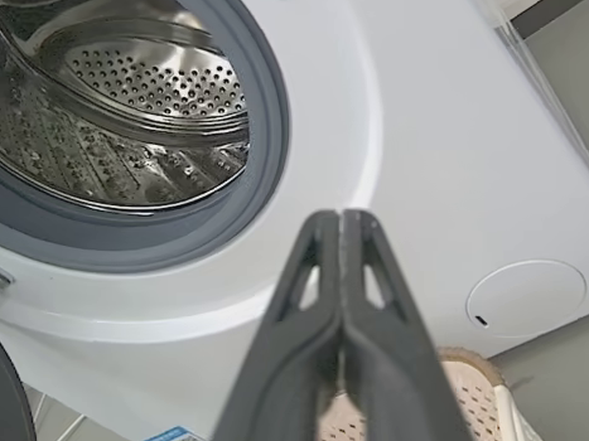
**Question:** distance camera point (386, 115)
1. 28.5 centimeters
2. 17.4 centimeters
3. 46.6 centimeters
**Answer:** 3. 46.6 centimeters

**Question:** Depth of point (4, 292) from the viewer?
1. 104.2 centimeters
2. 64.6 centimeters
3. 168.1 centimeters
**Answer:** 2. 64.6 centimeters

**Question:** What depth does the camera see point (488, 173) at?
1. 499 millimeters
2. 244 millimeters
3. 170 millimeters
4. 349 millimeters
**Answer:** 1. 499 millimeters

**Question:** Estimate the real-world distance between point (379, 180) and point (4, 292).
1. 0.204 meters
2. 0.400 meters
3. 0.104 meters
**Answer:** 2. 0.400 meters

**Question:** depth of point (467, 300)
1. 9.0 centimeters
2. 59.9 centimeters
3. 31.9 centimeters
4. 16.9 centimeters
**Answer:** 2. 59.9 centimeters

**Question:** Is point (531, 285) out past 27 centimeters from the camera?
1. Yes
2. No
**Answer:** 1. Yes

